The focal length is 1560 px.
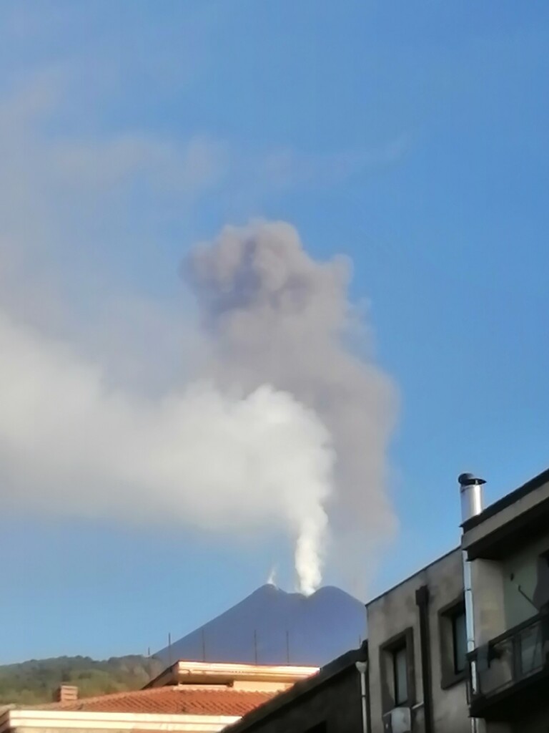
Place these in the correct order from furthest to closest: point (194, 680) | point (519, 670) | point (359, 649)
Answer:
point (194, 680)
point (359, 649)
point (519, 670)

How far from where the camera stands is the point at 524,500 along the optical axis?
107 feet

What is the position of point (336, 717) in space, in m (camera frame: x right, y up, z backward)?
(1.56, -8.84, -39.25)

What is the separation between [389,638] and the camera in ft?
121

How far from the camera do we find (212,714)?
57.3m

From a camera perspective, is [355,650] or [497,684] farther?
[355,650]

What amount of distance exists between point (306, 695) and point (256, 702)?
18.9m

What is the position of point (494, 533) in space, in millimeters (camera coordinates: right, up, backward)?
(4709, -3576, -33344)

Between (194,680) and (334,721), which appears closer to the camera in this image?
(334,721)

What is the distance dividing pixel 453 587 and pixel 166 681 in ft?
106

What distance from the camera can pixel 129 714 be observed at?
56188 mm

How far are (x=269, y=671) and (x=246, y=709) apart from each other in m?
4.50

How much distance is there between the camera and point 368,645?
3784 centimetres

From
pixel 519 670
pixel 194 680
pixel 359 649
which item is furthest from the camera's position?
pixel 194 680

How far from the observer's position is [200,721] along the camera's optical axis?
2210 inches

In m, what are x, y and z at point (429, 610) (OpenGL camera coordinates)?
(3.54, -5.56, -35.44)

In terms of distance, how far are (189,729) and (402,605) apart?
844 inches

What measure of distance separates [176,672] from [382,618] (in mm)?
27794

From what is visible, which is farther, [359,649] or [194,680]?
[194,680]

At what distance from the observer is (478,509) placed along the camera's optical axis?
116 ft

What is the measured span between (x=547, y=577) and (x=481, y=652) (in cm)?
211

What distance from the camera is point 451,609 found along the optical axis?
3484 cm

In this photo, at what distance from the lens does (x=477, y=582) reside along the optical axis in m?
33.8
